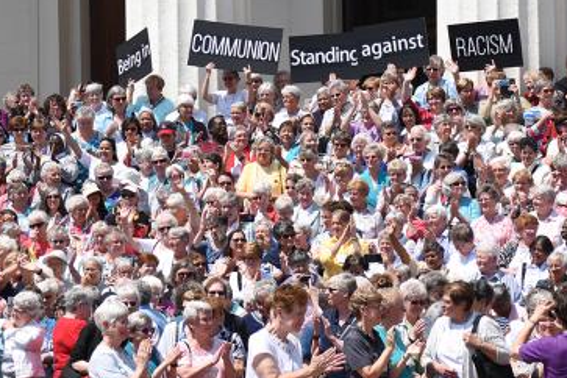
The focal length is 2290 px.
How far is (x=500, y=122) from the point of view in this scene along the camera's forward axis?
20.6 m

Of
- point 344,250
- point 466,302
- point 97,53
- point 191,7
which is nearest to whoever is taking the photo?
point 466,302

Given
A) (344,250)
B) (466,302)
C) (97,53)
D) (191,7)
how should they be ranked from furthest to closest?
(97,53), (191,7), (344,250), (466,302)

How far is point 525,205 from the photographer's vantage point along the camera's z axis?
61.3 feet

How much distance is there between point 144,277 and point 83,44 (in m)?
14.5

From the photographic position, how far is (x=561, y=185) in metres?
19.1

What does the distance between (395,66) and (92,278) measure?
5335mm

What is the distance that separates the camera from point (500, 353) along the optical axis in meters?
15.0

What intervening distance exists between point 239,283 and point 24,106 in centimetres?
640

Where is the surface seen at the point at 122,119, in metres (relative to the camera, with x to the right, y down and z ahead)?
(-1.60, -0.69, 22.73)

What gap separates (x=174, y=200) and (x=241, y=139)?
2.08 meters

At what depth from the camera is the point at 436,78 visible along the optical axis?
72.4 ft

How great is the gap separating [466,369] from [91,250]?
4634 millimetres

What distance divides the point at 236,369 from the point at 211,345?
69 cm

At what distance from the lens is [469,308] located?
15.3 metres

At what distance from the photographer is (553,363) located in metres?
13.0

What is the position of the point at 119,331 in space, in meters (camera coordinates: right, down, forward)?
(-1.02, 0.89, 14.21)

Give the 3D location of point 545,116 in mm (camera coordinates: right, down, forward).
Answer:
(2378, -658, 20794)

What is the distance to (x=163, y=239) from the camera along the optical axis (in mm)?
18944

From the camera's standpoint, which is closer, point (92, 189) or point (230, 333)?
point (230, 333)

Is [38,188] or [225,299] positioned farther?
[38,188]

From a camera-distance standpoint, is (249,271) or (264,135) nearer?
(249,271)

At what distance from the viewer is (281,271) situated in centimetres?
1797
